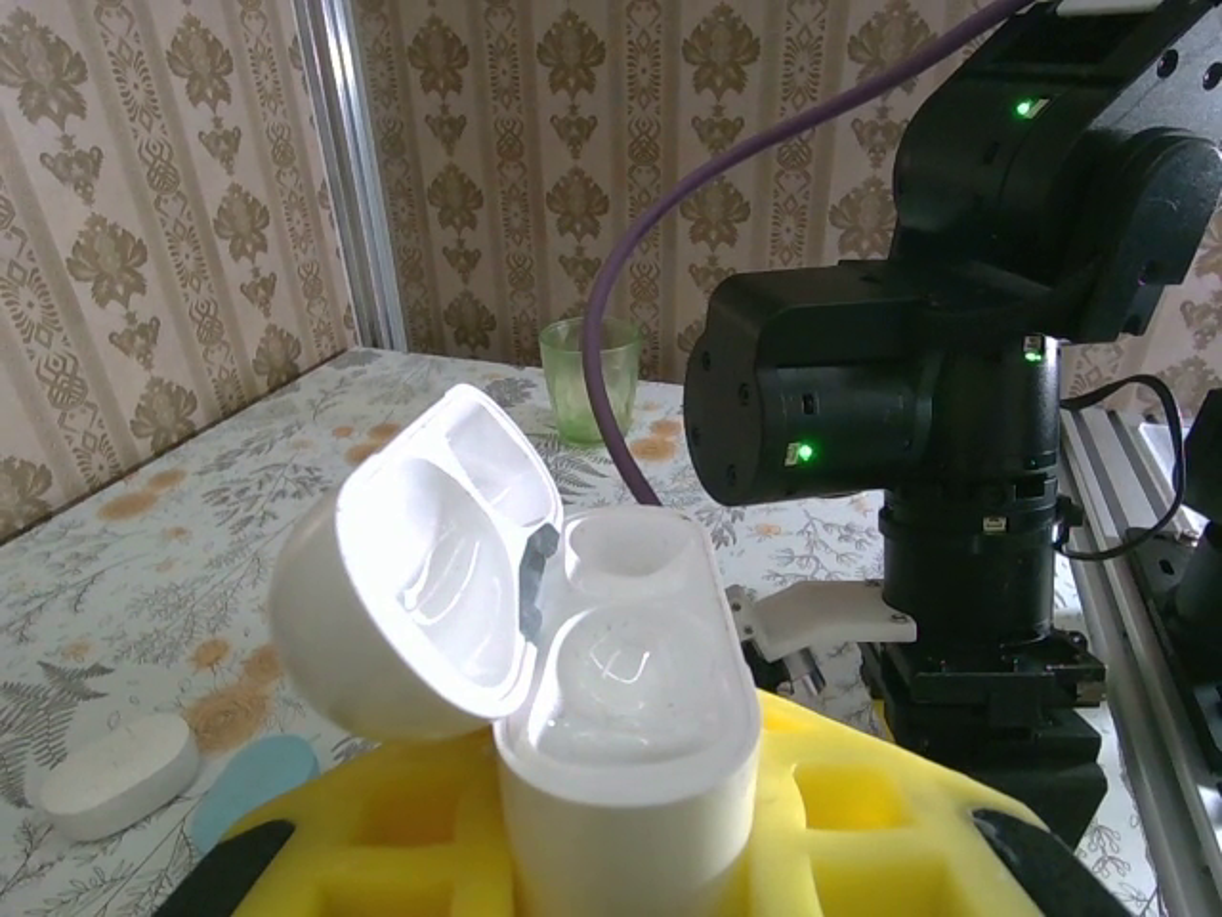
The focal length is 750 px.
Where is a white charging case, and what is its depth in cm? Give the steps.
Pixel: (443, 606)
Edges: (354, 473), (745, 840)
Size in the image = √((745 - 354)² + (840 - 473)²) = 536 px
Actual size ≈ 4.1 cm
Distance = focal length × actual size / size in the image = 750 × 4.1 / 536 = 5.7 cm
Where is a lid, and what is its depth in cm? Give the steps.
Pixel: (405, 587)
Edges: (344, 481), (524, 696)
Size in the image = √((524 - 344)² + (696 - 481)²) = 280 px
Actual size ≈ 2.3 cm
Distance = focal length × actual size / size in the image = 750 × 2.3 / 280 = 6.2 cm
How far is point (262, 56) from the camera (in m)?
0.692
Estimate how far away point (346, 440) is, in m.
0.653
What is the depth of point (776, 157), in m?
0.663
